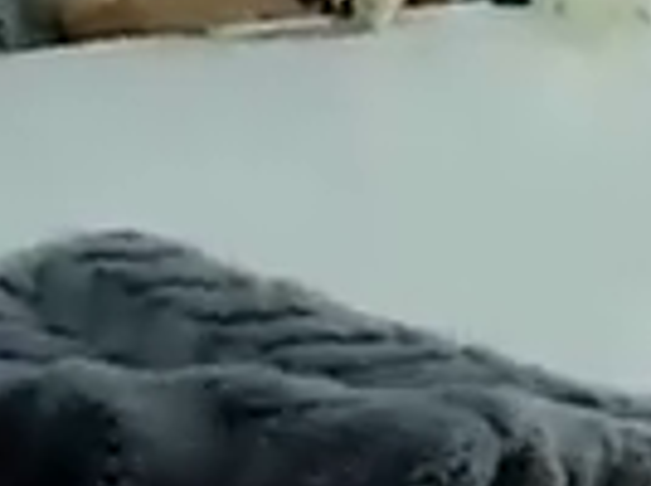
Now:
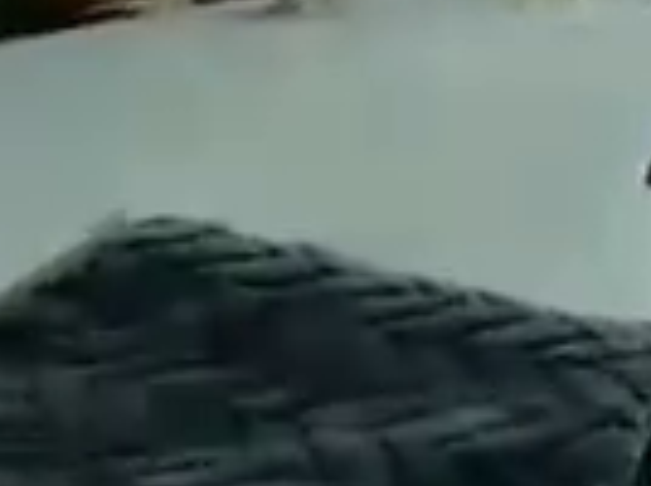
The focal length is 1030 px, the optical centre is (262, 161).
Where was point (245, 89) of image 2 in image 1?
[289, 111]
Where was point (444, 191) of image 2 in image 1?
[473, 236]
